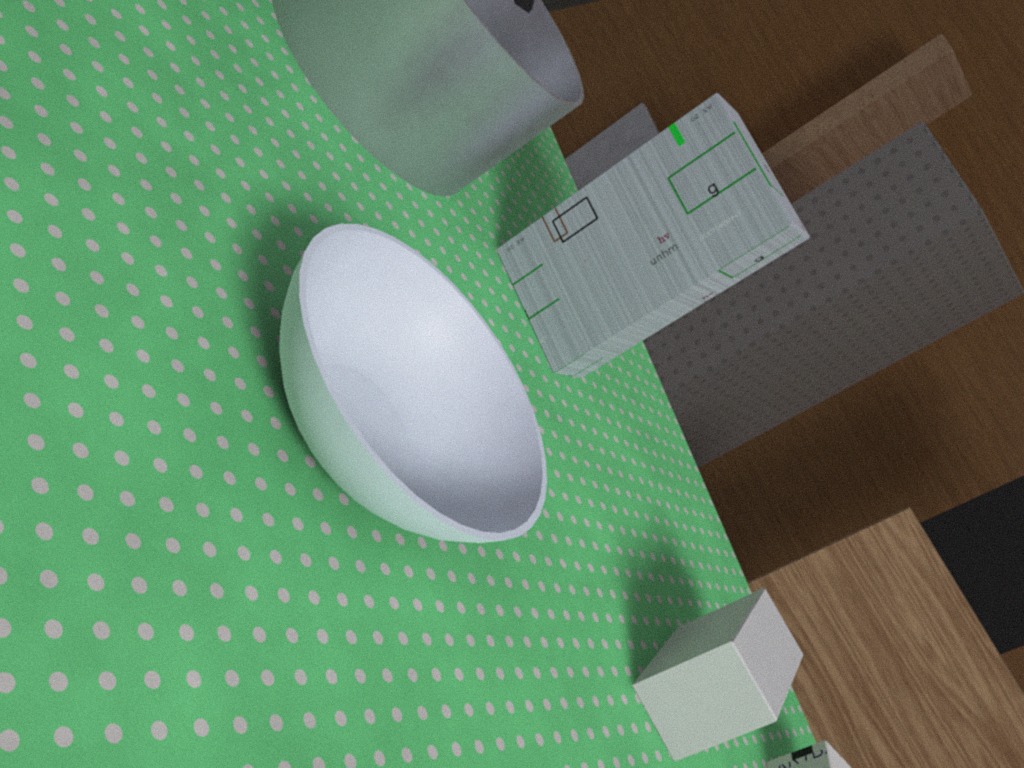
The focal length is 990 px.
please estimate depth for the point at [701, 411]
213.2cm
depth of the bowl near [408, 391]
43.5cm
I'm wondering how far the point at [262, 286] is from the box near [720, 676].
27.0cm
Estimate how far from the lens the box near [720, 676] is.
45.8cm
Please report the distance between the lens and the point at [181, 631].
28.1cm
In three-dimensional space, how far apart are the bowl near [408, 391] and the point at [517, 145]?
21.1cm
